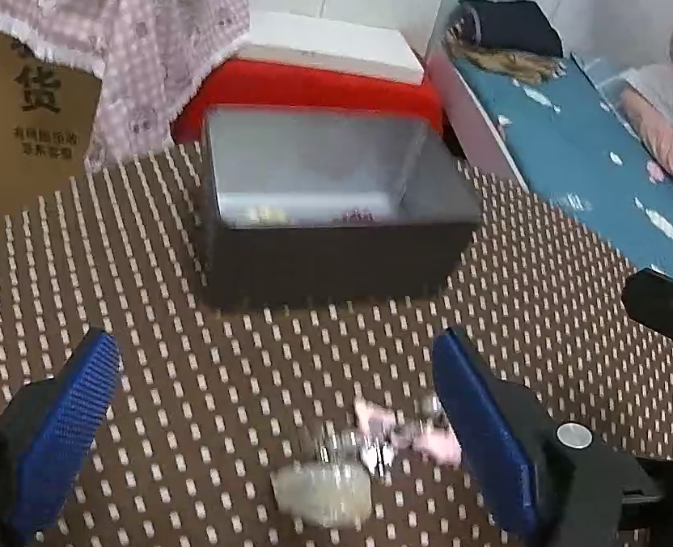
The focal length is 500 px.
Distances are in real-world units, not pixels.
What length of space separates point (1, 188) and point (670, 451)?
127.2cm

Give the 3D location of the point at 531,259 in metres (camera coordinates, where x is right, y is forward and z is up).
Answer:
(0.147, 0.358, 0.007)

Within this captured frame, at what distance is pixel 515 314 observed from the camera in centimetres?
31.5

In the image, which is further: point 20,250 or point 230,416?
point 20,250

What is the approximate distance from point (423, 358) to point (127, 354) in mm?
159

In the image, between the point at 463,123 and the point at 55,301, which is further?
the point at 463,123

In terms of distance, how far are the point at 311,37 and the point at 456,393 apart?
1408 mm

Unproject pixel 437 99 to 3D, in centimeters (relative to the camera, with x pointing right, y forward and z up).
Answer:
(29.8, 135.7, 49.0)

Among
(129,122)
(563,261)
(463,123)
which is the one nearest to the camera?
(563,261)

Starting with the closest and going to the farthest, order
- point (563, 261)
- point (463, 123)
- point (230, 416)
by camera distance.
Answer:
point (230, 416), point (563, 261), point (463, 123)

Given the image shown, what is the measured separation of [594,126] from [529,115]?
251 mm

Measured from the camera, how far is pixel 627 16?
1490 mm

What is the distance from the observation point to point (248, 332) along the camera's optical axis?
0.262 m

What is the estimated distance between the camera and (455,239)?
10.59 inches

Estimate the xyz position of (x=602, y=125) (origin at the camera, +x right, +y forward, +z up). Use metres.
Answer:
(0.813, 1.311, 0.412)

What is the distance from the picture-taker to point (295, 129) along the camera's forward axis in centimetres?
29.4

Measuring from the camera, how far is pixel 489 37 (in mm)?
1286

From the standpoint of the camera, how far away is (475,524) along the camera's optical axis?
0.217 metres

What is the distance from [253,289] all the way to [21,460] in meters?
0.192

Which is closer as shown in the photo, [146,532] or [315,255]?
[146,532]

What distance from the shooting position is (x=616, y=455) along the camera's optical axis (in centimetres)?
7.2

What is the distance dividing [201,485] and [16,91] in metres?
0.941

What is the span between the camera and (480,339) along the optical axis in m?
0.296
